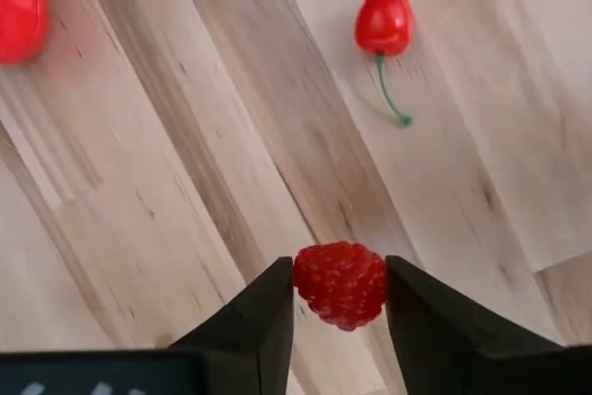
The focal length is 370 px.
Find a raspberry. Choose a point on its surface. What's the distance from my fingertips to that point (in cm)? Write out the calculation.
Where the fingertips would meet: pixel (344, 271), depth ≈ 10.9 cm
Raspberry: pixel (341, 284), depth ≈ 9.5 cm
Forward = object depth - fingertip depth = 9.5 - 10.9 = -1.4 cm
Right of the fingertips ≈ -0.2 cm
Down from the fingertips ≈ 0.1 cm
Straight-line distance = sqrt(forward^2 + right^2 + down^2) = sqrt((-1.4)^2 + (-0.2)^2 + 0.1^2) = 1.4 cm
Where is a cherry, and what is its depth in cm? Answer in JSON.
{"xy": [386, 27], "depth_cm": 14.6}
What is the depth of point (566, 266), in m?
0.163
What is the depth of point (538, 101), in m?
0.152
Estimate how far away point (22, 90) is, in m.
0.199
